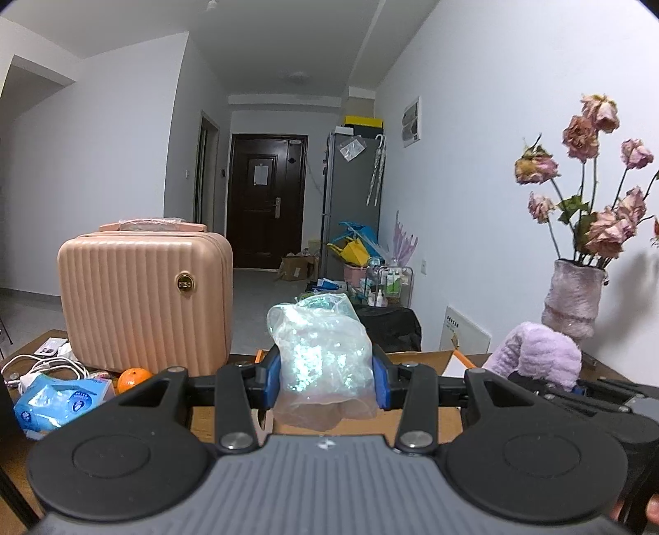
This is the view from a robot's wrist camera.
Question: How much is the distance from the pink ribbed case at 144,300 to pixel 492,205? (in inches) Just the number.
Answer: 50.4

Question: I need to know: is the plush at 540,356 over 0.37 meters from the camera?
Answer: no

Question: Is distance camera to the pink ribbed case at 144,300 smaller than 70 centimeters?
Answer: yes

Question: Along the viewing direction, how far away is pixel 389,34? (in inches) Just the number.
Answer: 77.3

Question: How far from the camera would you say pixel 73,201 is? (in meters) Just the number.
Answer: 2.189

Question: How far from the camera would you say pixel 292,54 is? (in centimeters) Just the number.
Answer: 269.9

